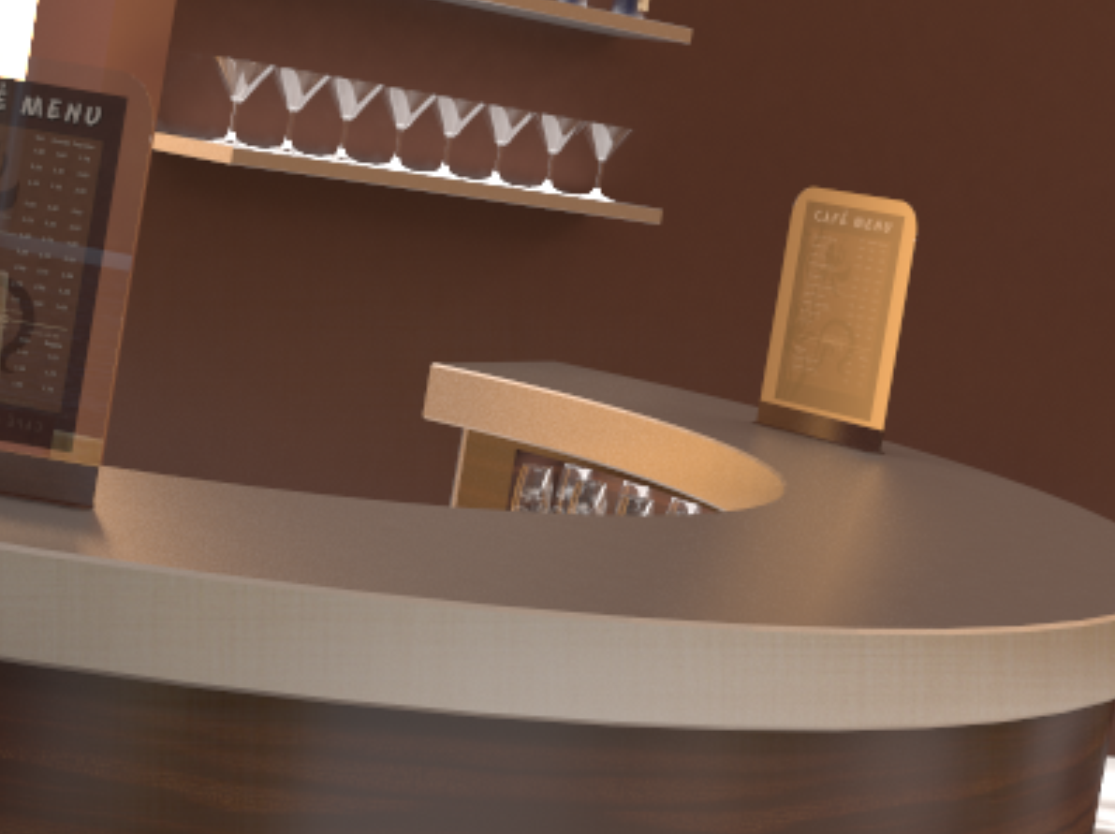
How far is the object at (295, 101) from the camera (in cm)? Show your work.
Edge pixels: (319, 74), (283, 153)
Actual size ≈ 18.2 cm
Size in pixels = √((319 - 283)² + (153 - 74)²) = 87 px
Focal length ≈ 2490 px
Distance = focal length · actual size / size in pixels = 2490 · 18.2 / 87 = 520.9 cm
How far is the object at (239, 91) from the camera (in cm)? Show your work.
Edge pixels: (225, 56), (235, 145)
Actual size ≈ 18.5 cm
Size in pixels = √((235 - 225)² + (145 - 56)²) = 90 px
Distance = focal length · actual size / size in pixels = 2490 · 18.5 / 90 = 511.8 cm
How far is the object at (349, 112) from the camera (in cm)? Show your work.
Edge pixels: (359, 81), (344, 162)
Actual size ≈ 17.6 cm
Size in pixels = √((359 - 344)² + (162 - 81)²) = 82 px
Distance = focal length · actual size / size in pixels = 2490 · 17.6 / 82 = 534.4 cm
